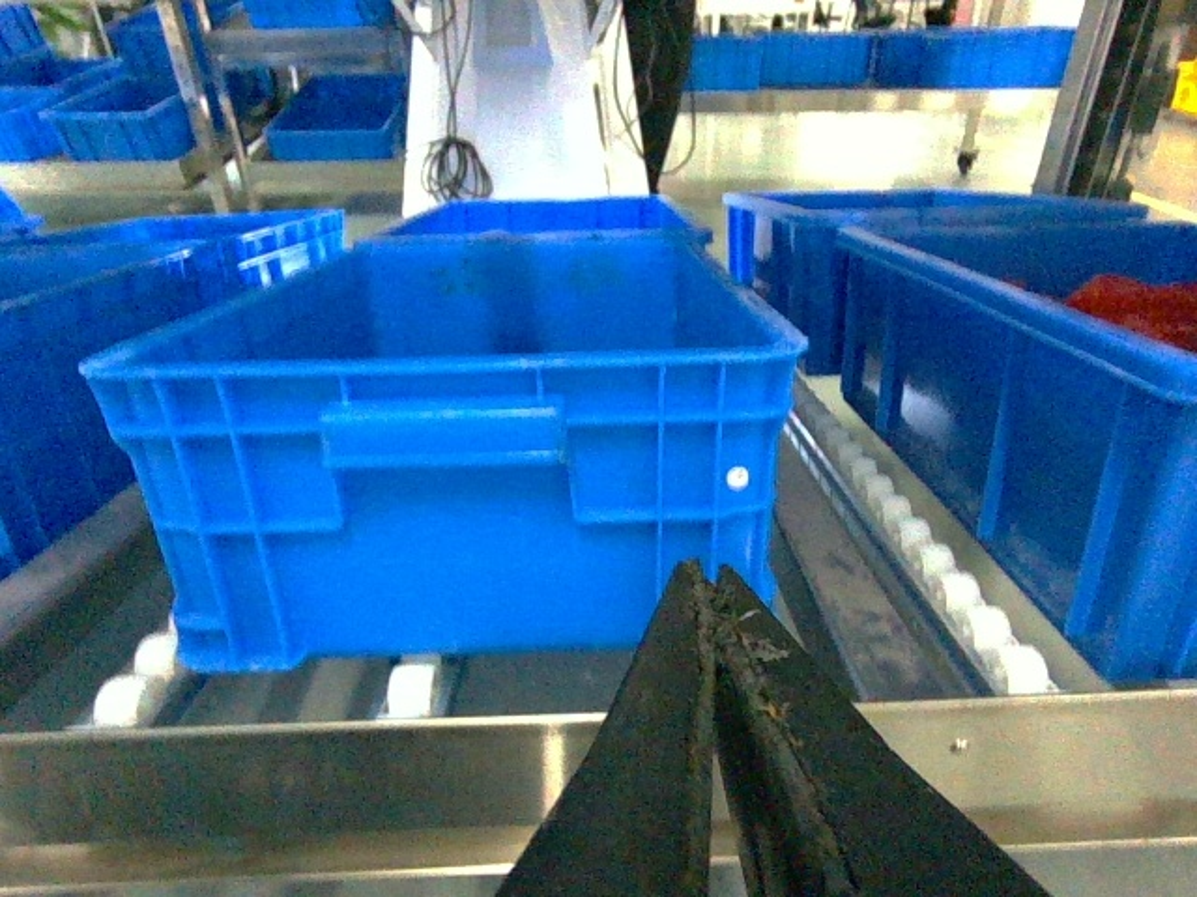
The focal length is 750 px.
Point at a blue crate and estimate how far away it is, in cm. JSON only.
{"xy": [451, 443], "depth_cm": 31.7}
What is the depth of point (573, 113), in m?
1.453
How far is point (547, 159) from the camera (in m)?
1.484
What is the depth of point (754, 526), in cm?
35.1
